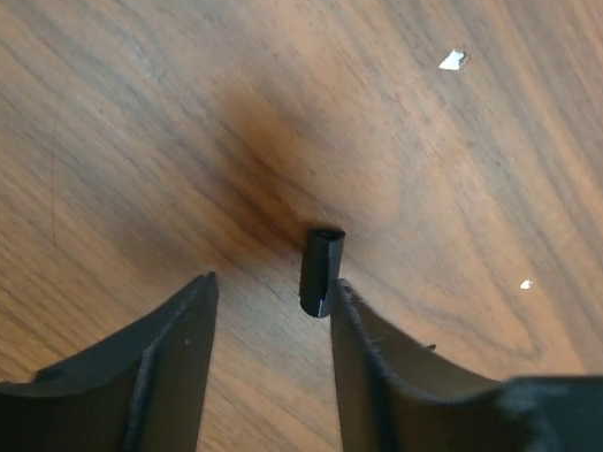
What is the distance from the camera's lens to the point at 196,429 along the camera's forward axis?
0.121m

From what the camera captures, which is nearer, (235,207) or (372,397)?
(372,397)

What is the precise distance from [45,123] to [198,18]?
0.060 meters

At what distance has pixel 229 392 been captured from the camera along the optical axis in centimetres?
18.1

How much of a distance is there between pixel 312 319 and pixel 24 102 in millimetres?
122

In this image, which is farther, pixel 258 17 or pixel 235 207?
pixel 235 207

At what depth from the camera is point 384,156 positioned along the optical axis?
0.149m

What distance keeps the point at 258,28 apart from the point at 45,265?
11.1 centimetres

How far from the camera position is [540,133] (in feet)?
0.486

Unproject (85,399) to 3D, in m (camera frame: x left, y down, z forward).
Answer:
(0.028, 0.022, 0.057)

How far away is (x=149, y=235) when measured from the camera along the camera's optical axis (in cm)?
15.6

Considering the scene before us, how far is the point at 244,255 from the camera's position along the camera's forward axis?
160mm

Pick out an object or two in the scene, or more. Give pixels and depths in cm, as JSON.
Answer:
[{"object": "wooden table", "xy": [93, 86], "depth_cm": 13.8}]

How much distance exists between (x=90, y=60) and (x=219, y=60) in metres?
0.040

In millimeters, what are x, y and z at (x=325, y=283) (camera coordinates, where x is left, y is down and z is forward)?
(-8, 20, 157)

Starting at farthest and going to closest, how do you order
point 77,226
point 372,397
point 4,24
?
point 77,226 → point 4,24 → point 372,397

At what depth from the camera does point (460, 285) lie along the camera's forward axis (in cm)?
16.7

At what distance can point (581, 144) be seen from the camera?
0.150 meters
